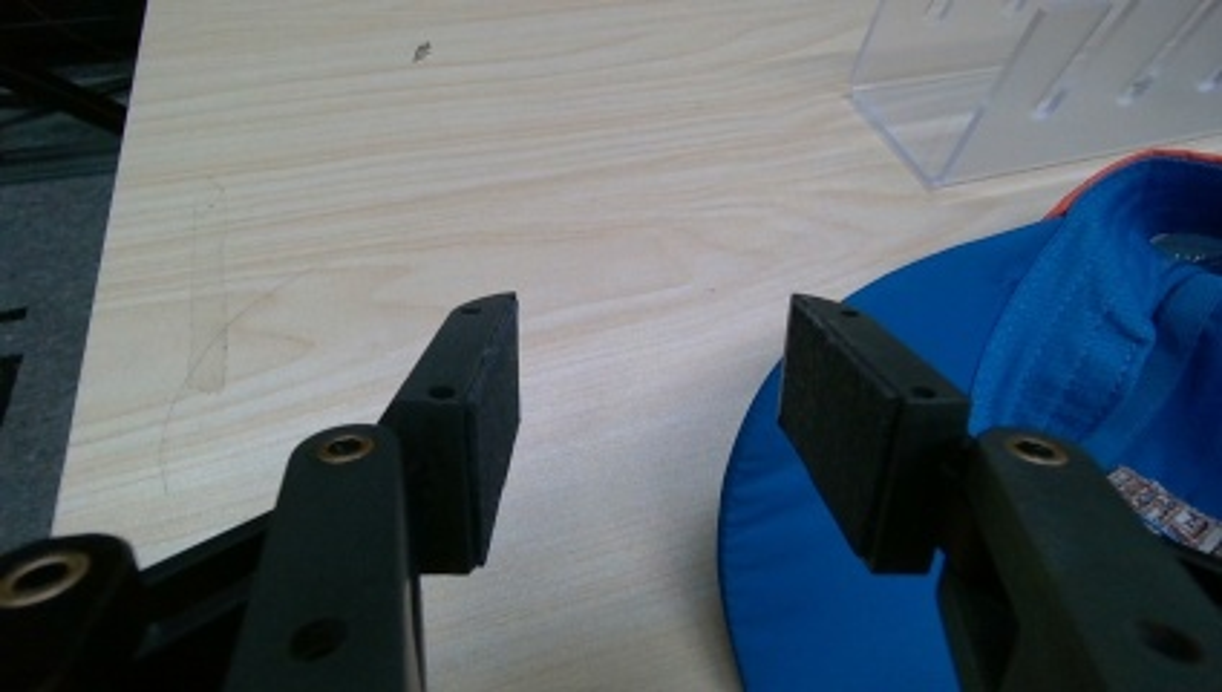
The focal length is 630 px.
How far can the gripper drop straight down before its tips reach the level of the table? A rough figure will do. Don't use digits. three inches
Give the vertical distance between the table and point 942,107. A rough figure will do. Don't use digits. zero inches
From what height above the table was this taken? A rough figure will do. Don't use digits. six inches
